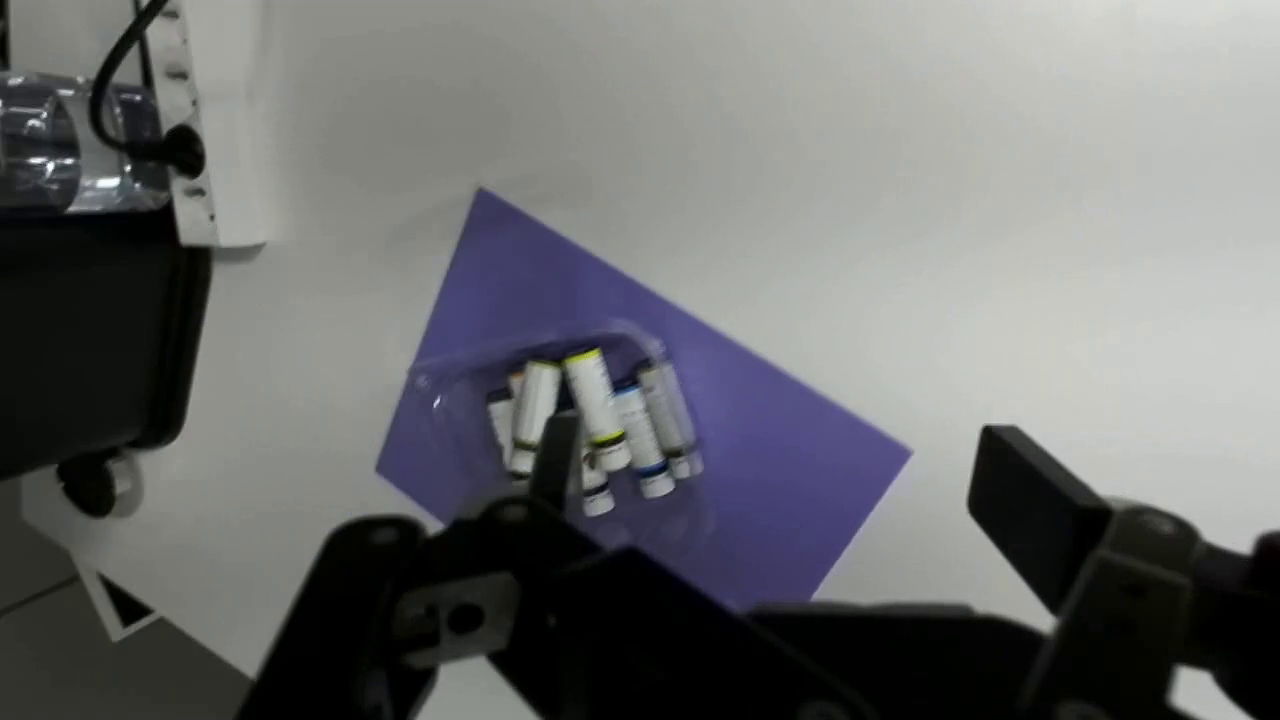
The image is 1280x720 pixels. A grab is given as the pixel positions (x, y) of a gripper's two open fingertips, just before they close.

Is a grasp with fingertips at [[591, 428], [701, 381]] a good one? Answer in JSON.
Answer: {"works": true}

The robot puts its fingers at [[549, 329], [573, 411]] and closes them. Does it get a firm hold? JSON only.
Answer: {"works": true}

